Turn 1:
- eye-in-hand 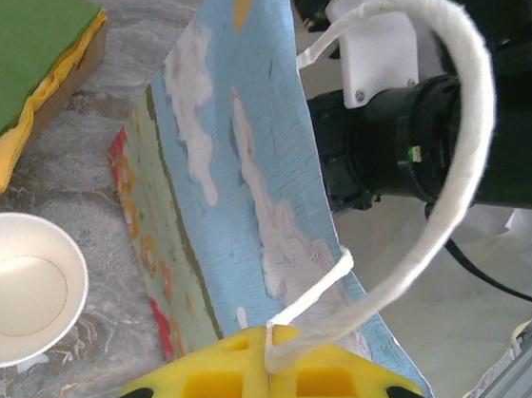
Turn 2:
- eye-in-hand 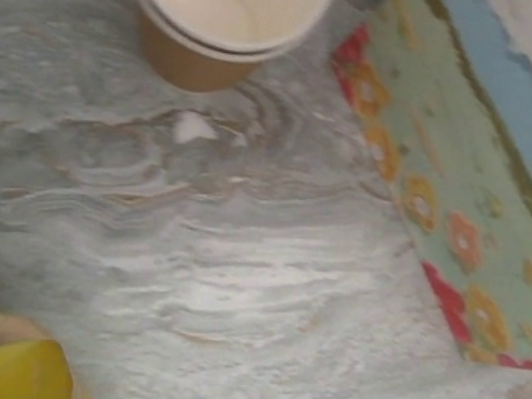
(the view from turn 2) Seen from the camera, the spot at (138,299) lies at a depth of 0.32 m.
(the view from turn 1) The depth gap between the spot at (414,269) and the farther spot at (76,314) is 0.15 m.
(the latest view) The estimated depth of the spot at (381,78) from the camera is 0.33 m.
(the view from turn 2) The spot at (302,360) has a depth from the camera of 0.34 m.
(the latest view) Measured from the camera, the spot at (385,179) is 0.37 m away.
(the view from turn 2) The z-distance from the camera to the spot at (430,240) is 0.35 m.
